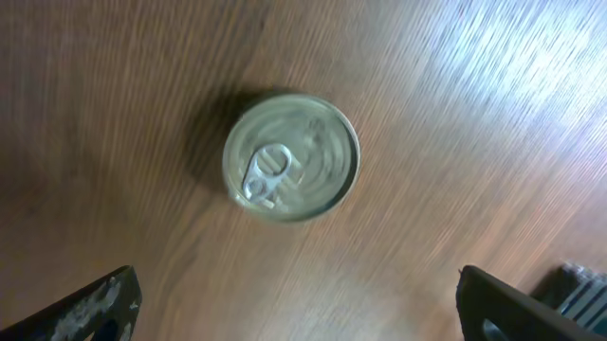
Operator: Estimate the distance between the camera and point (x=372, y=285). I need it in inches. Just the number.
Robot: 10.4
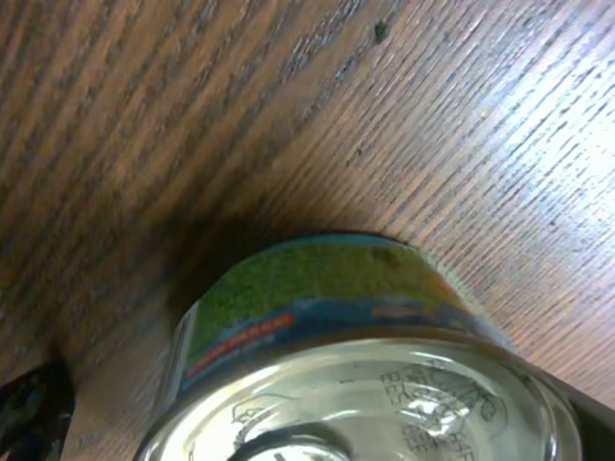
Operator: Estimate the distance between the camera and point (x=232, y=190). I need it in inches. Just the number.
Robot: 3.1
